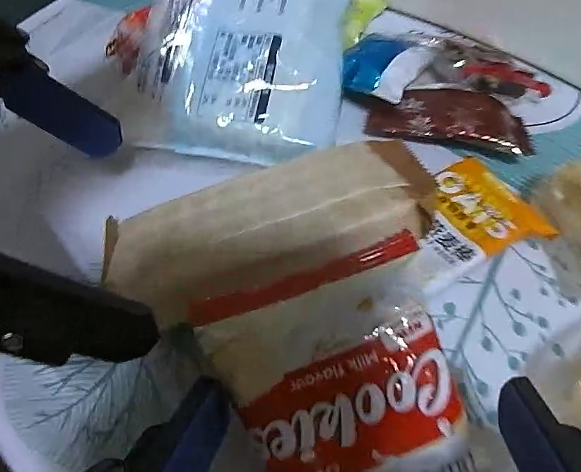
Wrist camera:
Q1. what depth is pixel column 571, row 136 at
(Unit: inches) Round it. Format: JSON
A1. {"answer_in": 8}

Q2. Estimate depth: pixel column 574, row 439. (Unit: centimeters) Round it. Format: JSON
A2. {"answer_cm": 7}

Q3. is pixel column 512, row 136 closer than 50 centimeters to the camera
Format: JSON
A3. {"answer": true}

